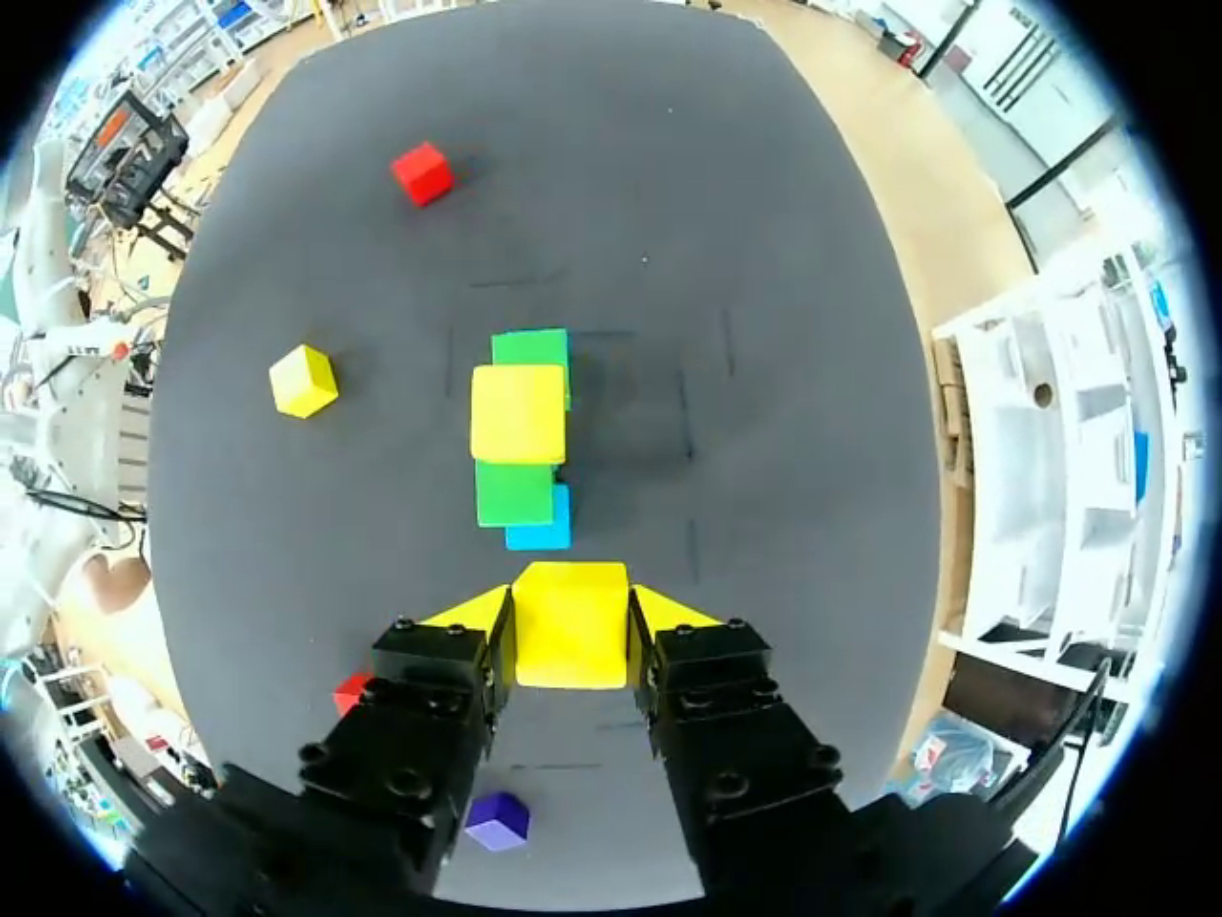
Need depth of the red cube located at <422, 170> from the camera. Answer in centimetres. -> 20.2 cm
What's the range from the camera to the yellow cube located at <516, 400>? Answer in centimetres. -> 12.6 cm
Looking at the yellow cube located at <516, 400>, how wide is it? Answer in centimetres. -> 2.9 cm
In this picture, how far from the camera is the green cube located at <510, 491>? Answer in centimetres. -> 15.5 cm
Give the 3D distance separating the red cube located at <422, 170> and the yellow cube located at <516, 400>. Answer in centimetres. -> 20.0 cm
